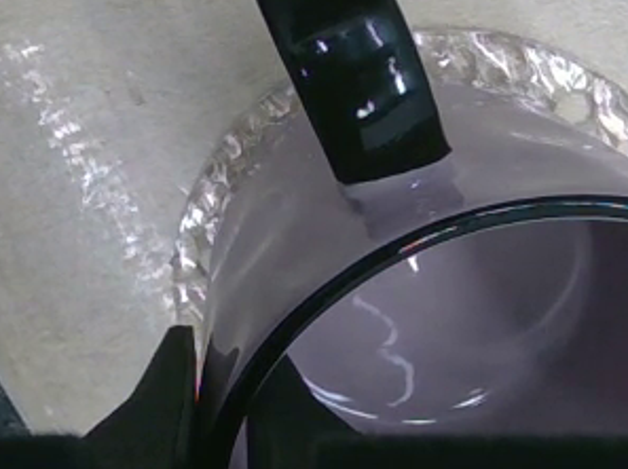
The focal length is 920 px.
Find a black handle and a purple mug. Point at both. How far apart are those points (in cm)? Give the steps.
Black handle: pixel (333, 15), depth ~ 10.7 cm
Purple mug: pixel (495, 288), depth ~ 16.9 cm
Gap in the image plane ~ 5.7 cm
Depth gap = 16.9 - 10.7 = 6.2 cm
Distance = sqrt(gap in the image plane**2 + depth gap**2) = sqrt(5.7**2 + 6.2**2) = 8.4 cm
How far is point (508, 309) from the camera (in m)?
0.168
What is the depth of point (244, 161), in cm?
20.1
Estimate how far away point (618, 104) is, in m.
0.195
